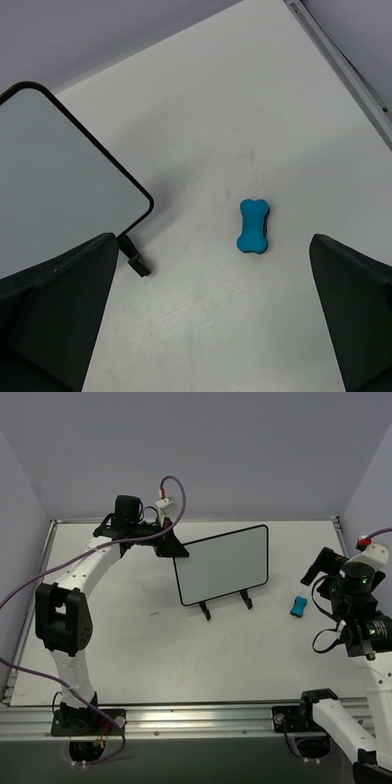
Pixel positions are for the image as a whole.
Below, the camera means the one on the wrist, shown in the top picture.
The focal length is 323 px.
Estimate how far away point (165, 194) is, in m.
0.492
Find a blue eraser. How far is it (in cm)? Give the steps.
Pixel: (253, 226)
Endpoints: (251, 252), (255, 199)
Apparent size = √((255 - 251)² + (252 - 199)²) = 53 px
True size ≈ 7.1 cm
Distance = focal length · true size / apparent size = 323 · 7.1 / 53 = 43.3 cm
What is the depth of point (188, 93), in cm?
54.5
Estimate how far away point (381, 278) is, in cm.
8.8
